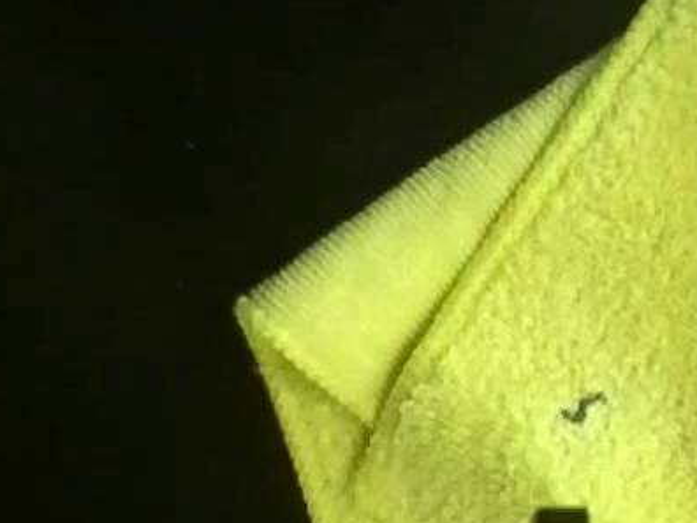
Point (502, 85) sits 27.0 centimeters from the camera.
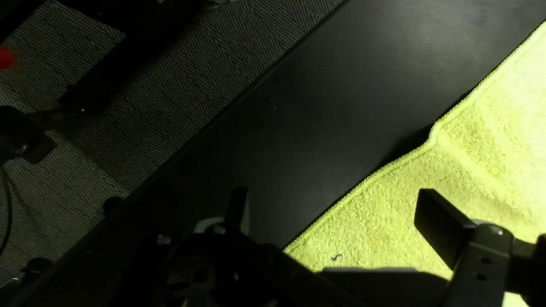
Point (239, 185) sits 22.0 centimeters from the camera.
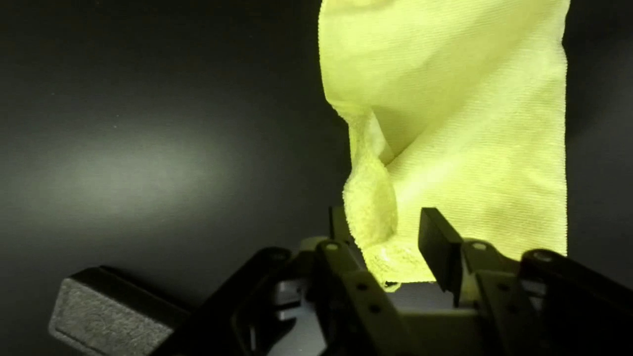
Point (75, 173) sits 30.9 centimeters from the camera.
